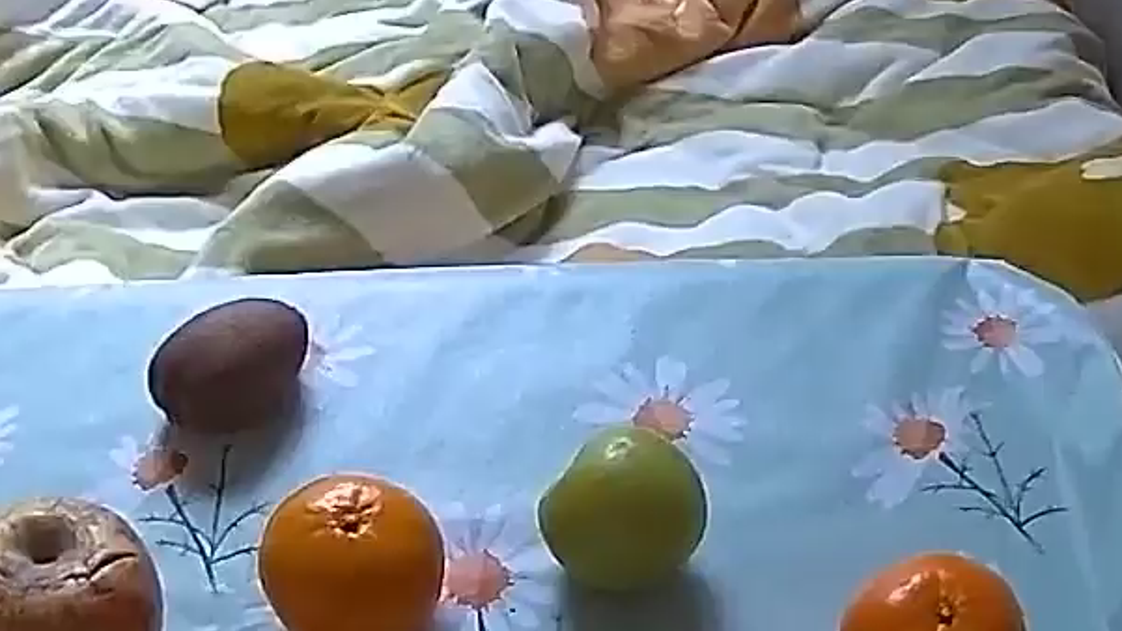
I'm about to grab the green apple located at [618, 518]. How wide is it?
Roughly 0.047 meters
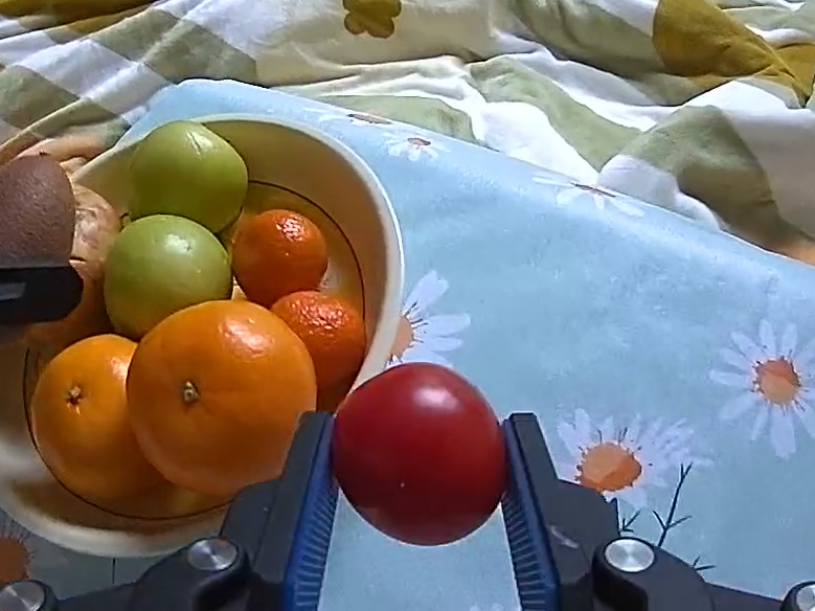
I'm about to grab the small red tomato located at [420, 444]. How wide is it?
Roughly 0.029 meters
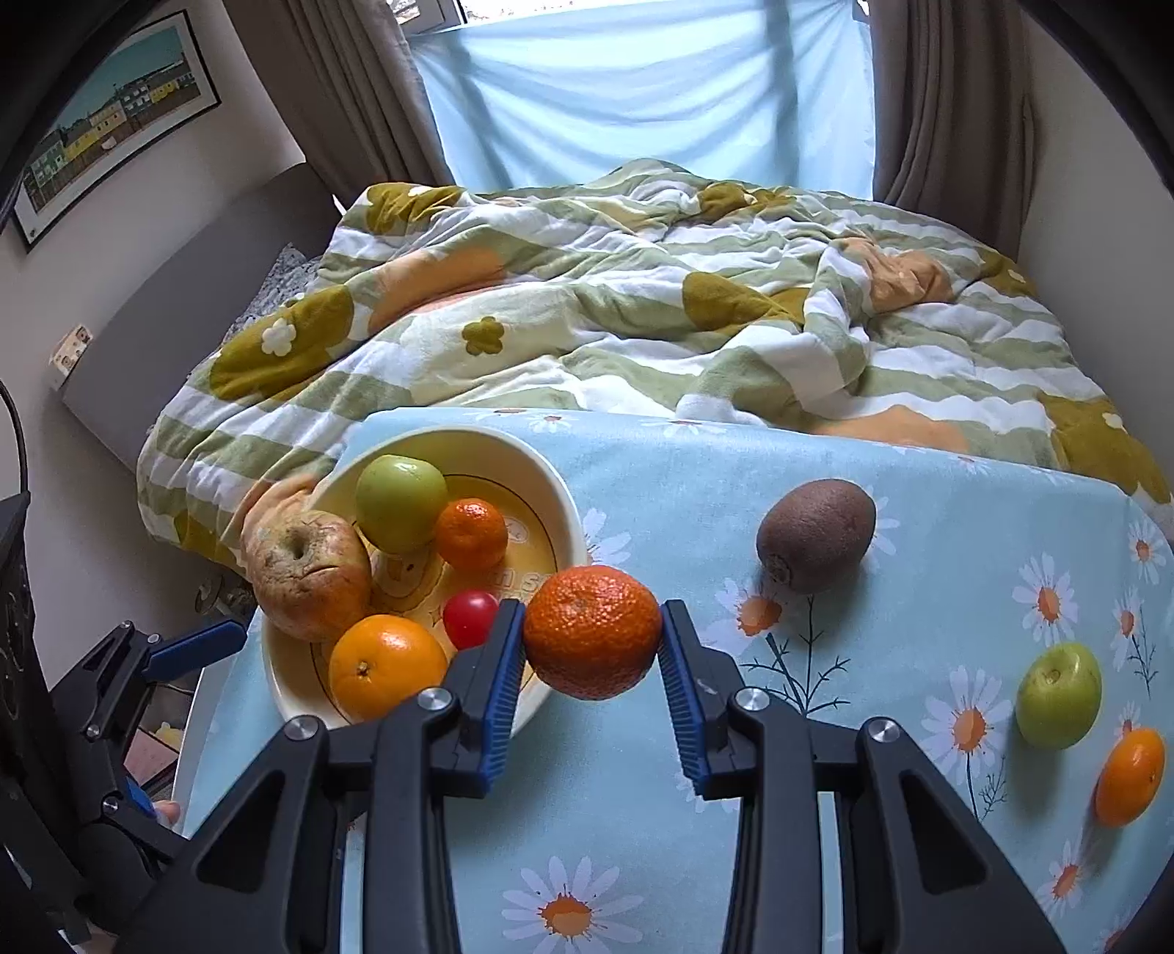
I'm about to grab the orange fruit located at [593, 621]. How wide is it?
Roughly 0.034 meters
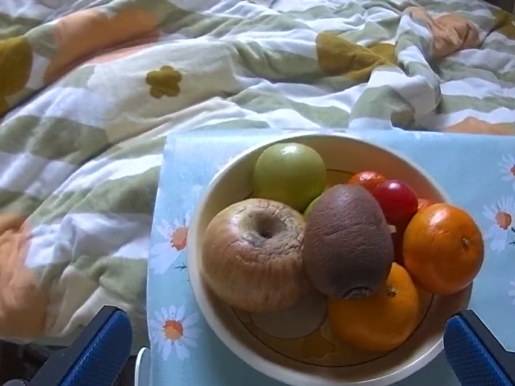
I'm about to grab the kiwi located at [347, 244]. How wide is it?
Roughly 0.048 meters
